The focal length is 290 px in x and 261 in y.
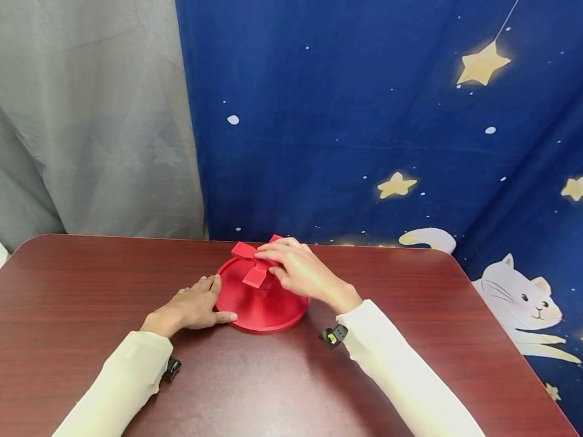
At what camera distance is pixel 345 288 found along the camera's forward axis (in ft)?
1.381

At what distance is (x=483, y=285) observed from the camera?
65.1cm

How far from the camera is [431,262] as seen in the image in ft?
2.391

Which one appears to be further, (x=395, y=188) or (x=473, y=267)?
(x=473, y=267)

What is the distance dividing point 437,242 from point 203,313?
59.7 centimetres

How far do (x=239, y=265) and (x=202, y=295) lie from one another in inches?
5.77

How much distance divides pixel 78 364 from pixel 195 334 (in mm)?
175

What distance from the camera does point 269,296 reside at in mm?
567

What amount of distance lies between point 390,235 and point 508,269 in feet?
0.766

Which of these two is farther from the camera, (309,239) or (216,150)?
(309,239)

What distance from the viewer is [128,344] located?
37.0 cm

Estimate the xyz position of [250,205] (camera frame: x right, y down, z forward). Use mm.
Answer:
(-85, -31, 589)

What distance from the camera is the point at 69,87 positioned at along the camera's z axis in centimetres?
40.1

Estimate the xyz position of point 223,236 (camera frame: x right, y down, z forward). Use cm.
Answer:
(-15.7, 4.7, 66.0)

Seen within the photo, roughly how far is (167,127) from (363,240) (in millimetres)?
509

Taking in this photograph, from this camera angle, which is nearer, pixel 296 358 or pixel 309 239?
pixel 296 358

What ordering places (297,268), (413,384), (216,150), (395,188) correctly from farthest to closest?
(395,188), (216,150), (297,268), (413,384)

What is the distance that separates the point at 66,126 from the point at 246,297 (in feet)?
1.458

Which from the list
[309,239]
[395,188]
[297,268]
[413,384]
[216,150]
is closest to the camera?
[413,384]

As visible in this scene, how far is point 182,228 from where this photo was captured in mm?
629

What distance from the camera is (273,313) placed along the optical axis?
0.538 meters

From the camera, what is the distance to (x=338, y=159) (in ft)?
1.705

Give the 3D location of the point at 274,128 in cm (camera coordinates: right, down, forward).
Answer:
(-2.9, -16.2, 46.3)
